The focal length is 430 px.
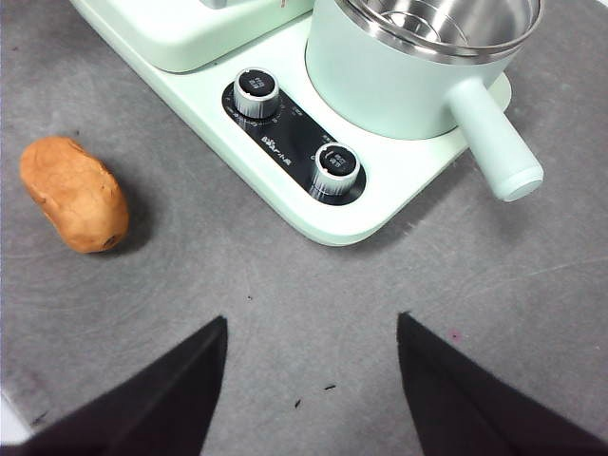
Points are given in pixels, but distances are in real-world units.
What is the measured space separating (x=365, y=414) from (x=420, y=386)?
0.22m

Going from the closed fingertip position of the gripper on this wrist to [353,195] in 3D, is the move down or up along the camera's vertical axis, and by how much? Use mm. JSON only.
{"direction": "up", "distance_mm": 52}

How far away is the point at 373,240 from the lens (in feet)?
1.19

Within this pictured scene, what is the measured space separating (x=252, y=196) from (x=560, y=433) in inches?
12.22

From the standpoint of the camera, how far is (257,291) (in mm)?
324

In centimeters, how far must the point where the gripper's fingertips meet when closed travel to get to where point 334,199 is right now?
19.0

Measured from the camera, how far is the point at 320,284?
33.5 centimetres

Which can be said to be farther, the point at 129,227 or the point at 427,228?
the point at 427,228

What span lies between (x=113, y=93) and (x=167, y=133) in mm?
63

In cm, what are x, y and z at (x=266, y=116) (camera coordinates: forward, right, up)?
(32.5, -3.4, 8.4)

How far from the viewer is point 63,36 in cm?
39.9

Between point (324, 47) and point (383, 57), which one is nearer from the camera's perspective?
point (383, 57)

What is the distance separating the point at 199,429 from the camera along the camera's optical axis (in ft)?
0.33

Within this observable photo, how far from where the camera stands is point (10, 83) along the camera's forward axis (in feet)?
1.20

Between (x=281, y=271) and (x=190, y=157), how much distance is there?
0.13 m

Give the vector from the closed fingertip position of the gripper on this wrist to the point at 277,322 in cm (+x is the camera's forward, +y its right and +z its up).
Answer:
(19.3, -2.6, -4.1)

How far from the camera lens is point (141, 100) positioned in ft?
1.25

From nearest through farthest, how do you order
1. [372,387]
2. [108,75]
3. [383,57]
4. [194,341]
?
[194,341] < [383,57] < [372,387] < [108,75]

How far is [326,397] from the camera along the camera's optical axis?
29.9 cm

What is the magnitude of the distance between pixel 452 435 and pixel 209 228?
0.917 ft

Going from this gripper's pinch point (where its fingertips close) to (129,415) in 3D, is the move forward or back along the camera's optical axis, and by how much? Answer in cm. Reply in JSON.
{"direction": "back", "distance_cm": 4.9}

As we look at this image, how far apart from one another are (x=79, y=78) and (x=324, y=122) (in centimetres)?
22.6

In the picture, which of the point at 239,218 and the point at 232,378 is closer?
the point at 232,378

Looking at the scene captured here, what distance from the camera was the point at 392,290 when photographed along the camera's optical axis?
0.34 m

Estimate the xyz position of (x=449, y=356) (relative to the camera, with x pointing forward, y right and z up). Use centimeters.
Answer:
(9.5, 3.0, -2.9)

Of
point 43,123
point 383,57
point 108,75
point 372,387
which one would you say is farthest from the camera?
point 108,75

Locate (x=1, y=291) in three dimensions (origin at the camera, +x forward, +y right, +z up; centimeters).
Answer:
(29.3, -21.1, -4.4)
